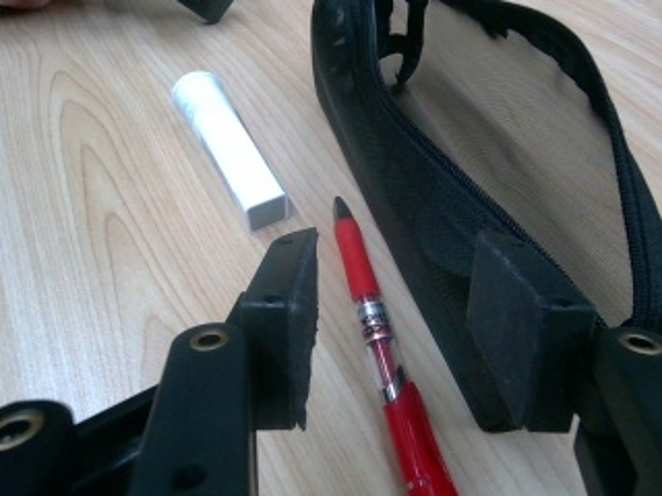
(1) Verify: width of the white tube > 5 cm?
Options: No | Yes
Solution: No
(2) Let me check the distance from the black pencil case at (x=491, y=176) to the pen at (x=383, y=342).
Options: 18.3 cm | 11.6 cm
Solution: 11.6 cm
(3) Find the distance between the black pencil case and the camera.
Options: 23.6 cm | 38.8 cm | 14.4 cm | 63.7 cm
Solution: 23.6 cm
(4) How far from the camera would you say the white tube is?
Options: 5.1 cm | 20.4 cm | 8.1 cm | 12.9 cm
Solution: 20.4 cm
